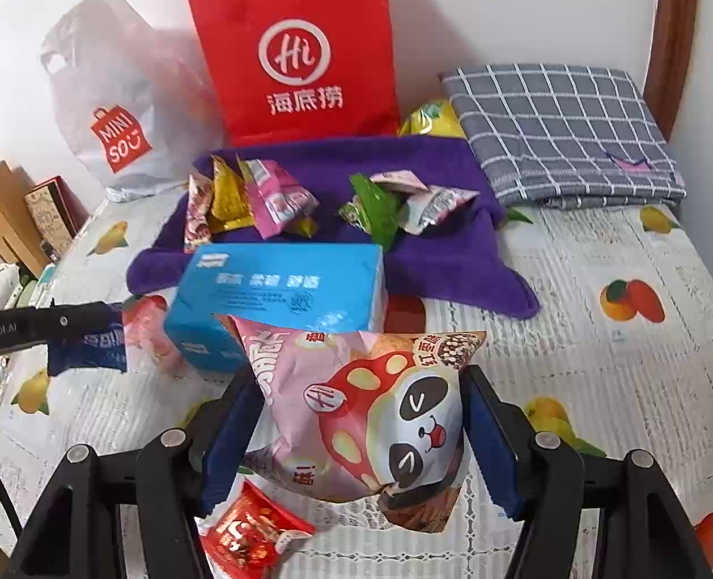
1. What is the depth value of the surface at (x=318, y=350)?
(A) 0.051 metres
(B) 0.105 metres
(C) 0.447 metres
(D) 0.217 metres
B
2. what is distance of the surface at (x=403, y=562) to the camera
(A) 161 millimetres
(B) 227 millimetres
A
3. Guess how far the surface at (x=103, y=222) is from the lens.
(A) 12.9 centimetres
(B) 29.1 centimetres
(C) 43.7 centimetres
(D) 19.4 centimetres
C
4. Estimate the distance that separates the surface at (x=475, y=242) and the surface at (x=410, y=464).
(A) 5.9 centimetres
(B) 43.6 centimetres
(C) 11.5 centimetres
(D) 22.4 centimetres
D
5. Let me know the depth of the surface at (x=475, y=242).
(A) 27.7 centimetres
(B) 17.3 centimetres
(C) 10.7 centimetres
A
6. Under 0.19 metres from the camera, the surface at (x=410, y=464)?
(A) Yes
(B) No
A
